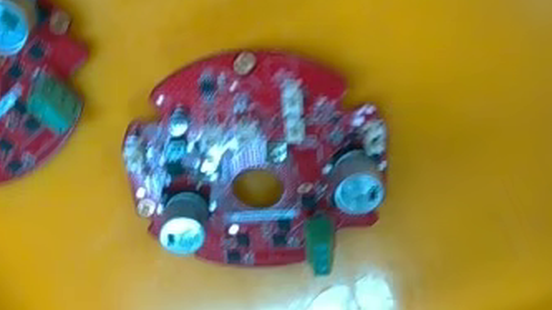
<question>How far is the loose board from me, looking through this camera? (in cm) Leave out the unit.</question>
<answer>22.7</answer>
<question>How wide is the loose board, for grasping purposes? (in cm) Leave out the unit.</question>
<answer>9.0</answer>
